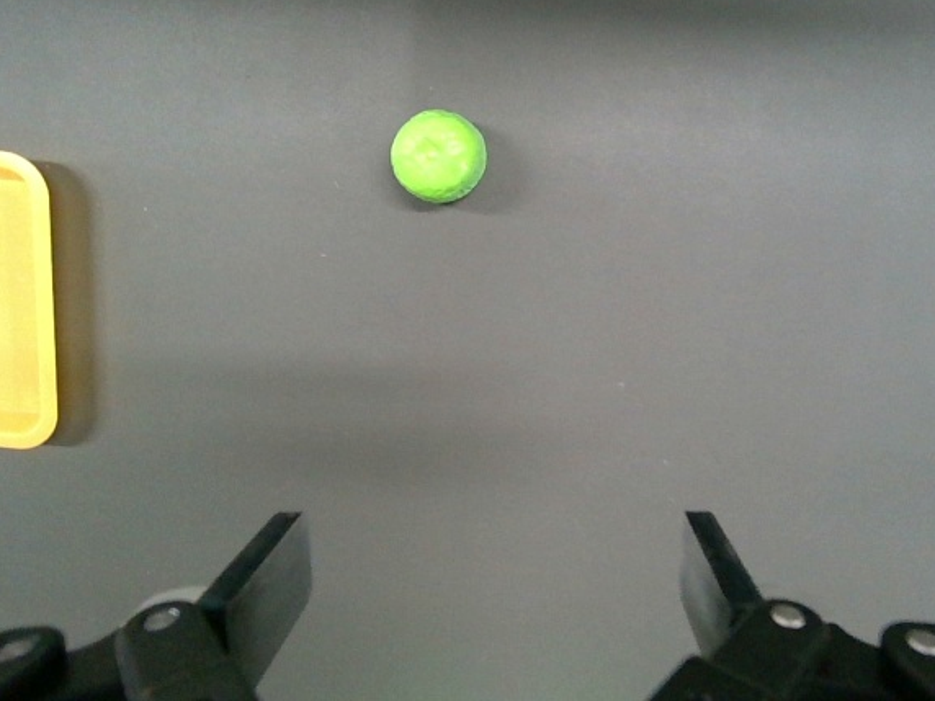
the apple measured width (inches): 3
